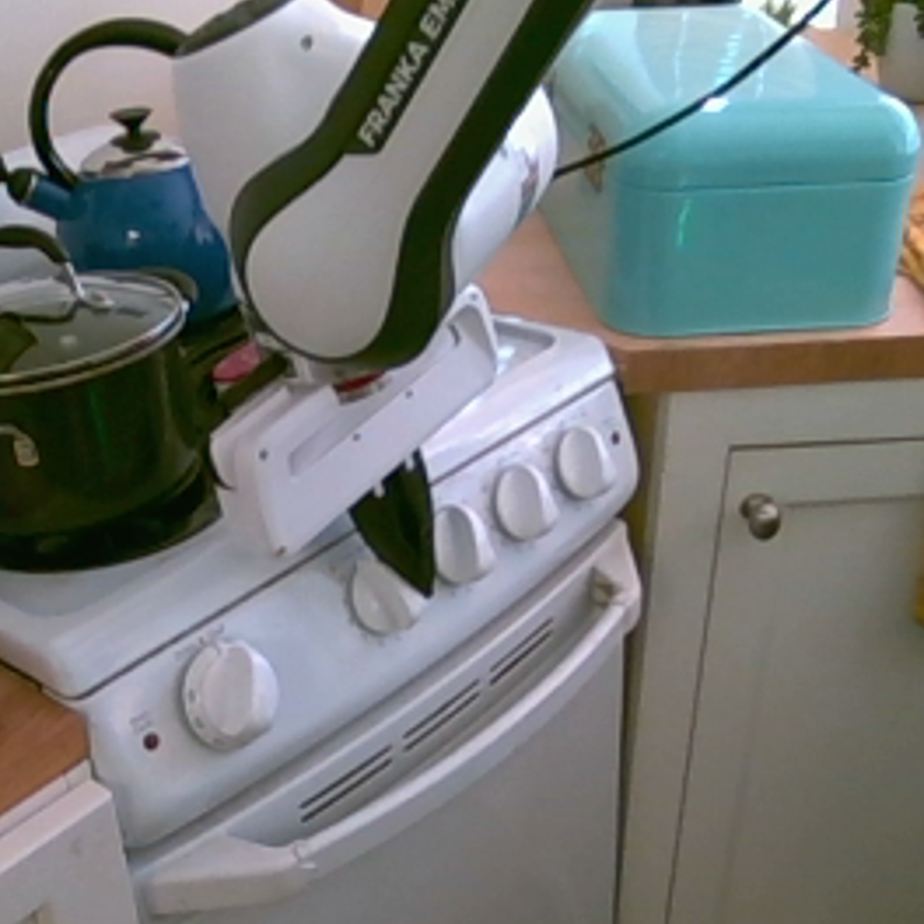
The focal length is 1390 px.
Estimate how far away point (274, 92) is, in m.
0.627
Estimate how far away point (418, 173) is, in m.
0.519
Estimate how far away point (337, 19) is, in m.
0.624
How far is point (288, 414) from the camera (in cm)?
71.5
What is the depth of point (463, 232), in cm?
56.9
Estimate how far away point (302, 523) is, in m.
0.744
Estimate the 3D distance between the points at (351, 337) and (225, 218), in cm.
14.4
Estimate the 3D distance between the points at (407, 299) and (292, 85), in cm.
14.3
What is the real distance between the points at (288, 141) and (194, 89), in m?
0.050
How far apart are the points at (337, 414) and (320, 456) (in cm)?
2.5
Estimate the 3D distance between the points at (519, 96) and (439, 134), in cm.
3.2
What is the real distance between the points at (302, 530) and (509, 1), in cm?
32.7
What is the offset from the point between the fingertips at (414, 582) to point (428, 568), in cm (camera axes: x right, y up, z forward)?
0.8, 0.8, -1.3
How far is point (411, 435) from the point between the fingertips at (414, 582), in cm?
10.6
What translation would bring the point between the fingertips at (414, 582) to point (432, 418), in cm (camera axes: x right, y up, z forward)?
0.6, 9.2, -6.1
